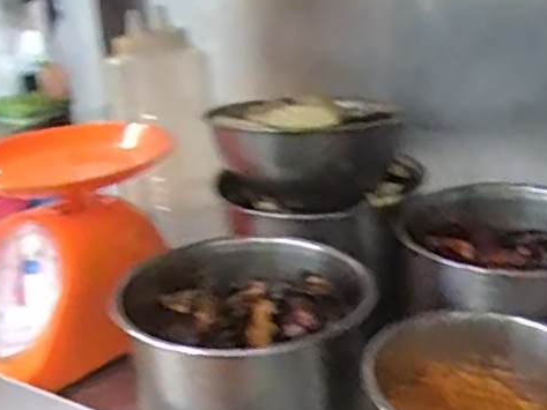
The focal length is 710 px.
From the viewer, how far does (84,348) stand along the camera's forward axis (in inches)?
19.84

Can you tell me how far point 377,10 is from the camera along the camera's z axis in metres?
0.638

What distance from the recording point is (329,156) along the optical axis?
537 mm

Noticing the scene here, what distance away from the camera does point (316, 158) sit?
21.08 inches

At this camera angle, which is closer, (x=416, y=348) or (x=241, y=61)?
(x=416, y=348)

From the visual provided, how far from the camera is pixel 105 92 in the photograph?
780 mm

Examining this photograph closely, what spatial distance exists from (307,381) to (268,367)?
23mm

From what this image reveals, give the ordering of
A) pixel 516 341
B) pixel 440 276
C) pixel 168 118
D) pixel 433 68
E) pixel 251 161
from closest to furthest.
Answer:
pixel 516 341 < pixel 440 276 < pixel 251 161 < pixel 433 68 < pixel 168 118

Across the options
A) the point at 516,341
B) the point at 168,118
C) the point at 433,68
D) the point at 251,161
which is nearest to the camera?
the point at 516,341

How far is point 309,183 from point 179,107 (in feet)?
0.757

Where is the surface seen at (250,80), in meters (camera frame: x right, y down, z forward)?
(-0.024, -0.130, 0.737)

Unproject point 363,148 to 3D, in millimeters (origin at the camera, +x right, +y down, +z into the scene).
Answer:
(69, -43, 540)

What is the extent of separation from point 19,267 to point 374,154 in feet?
0.937

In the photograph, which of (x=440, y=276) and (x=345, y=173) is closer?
(x=440, y=276)

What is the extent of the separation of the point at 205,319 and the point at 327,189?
168 millimetres

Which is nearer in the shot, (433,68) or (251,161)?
(251,161)

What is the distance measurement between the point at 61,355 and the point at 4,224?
0.149m

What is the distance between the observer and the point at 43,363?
1.628 feet

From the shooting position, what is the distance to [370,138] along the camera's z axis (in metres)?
0.535

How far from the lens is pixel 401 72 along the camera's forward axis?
2.064ft

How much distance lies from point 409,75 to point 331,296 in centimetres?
26.3

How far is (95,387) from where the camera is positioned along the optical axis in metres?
0.523

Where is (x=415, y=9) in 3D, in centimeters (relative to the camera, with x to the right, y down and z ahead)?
(11.9, -16.4, 59.5)
